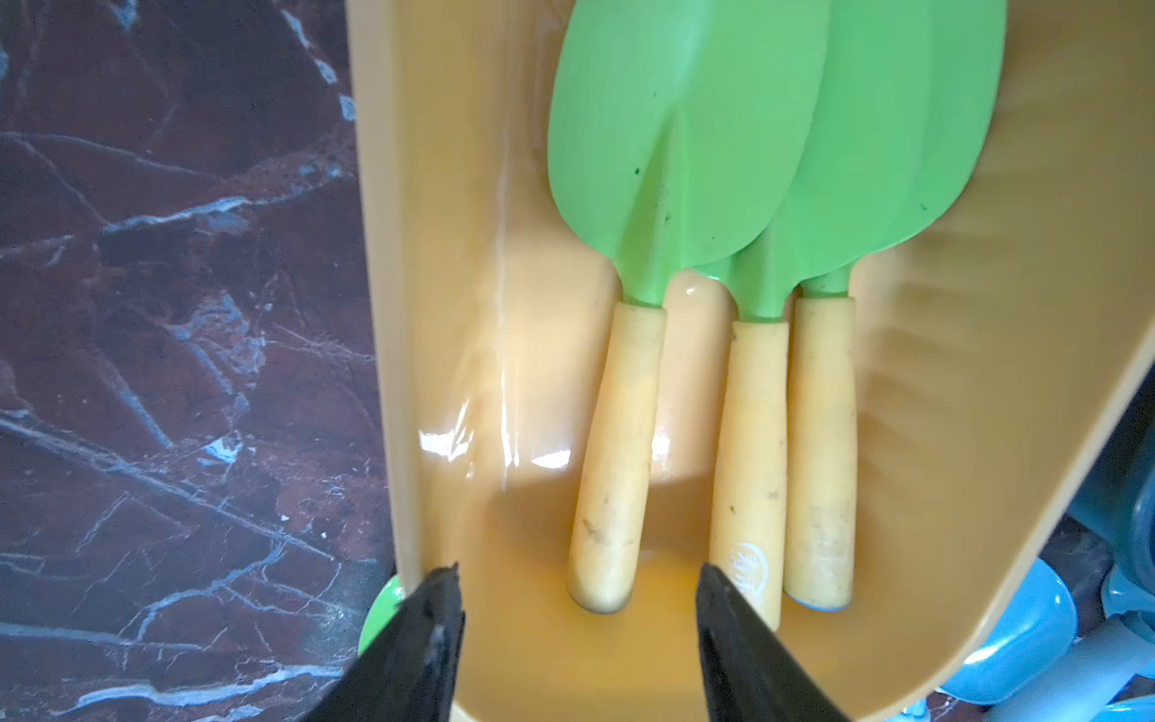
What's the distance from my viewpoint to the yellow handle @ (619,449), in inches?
5.3 inches
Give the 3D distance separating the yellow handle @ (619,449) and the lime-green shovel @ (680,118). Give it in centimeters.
9.3 centimeters
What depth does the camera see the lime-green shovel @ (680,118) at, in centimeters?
10.7 centimeters
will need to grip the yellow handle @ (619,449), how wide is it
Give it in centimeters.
2.2 centimeters
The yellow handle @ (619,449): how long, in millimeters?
101 millimeters
